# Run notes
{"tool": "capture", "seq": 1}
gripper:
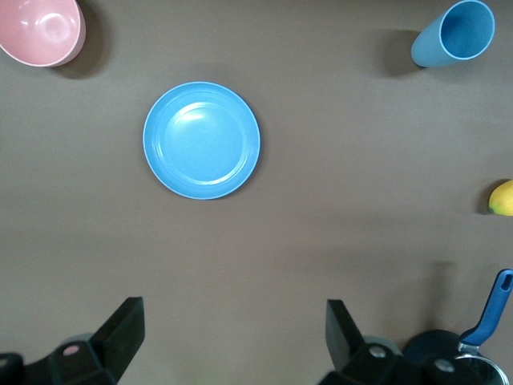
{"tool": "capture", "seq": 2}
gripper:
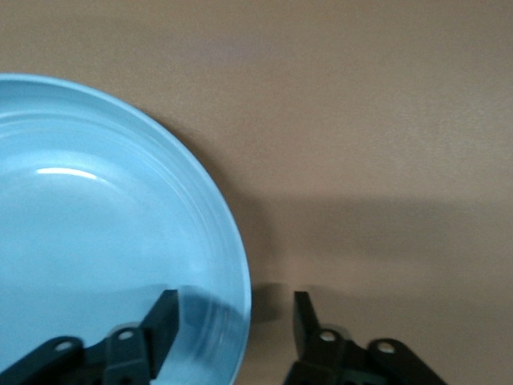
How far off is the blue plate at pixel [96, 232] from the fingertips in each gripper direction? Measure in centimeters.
The move is 7.0 centimeters to the left, 4.1 centimeters up and 0.4 centimeters back.
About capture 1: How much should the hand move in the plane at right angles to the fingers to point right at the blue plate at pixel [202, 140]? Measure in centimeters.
I'd say 8.4 centimeters to the left and 10.8 centimeters up.
